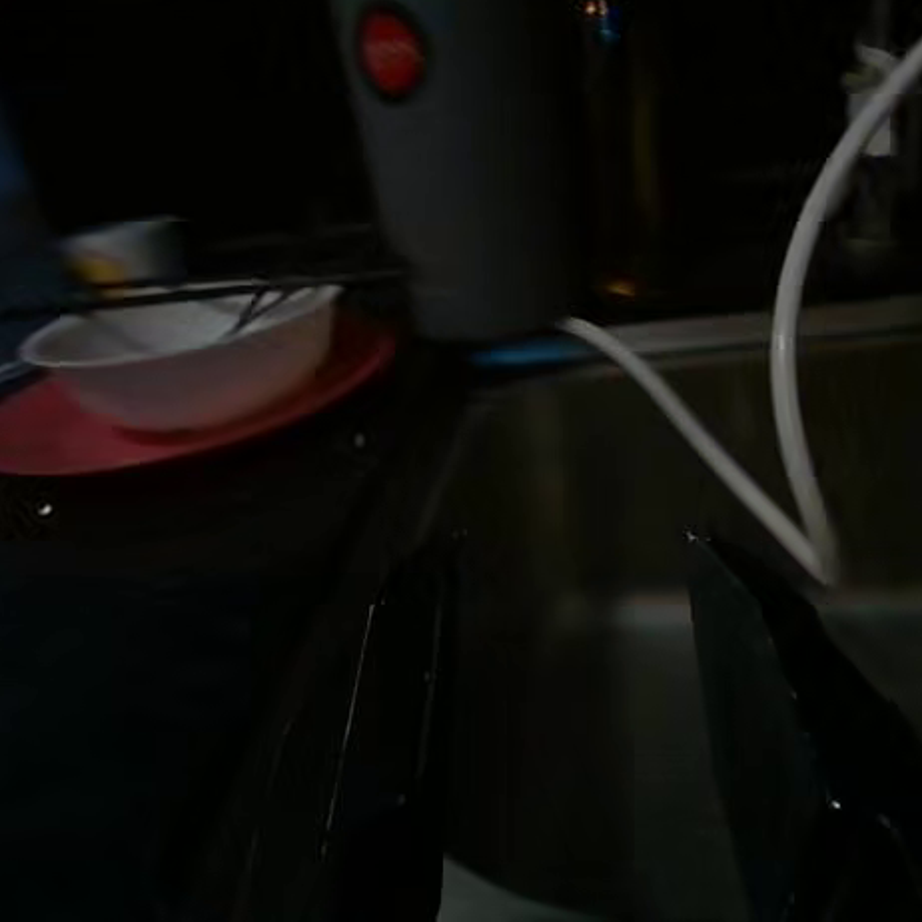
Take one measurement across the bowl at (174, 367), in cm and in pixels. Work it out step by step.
Real span ≈ 12.3 cm
Edge pixels: (59, 380), (327, 350)
Apparent span = sqrt((327 - 59)^2 + (380 - 350)^2) = 270 px
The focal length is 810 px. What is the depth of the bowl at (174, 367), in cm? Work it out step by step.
Depth = focal length * real span / apparent span = 810 * 12.3 / 270 = 36.9 cm
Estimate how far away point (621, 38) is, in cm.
46.9
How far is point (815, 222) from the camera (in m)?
0.371
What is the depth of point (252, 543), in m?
0.300
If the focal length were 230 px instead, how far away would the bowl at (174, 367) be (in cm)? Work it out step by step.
Depth = focal length * real span / apparent span = 230 * 12.3 / 270 = 10.5 cm
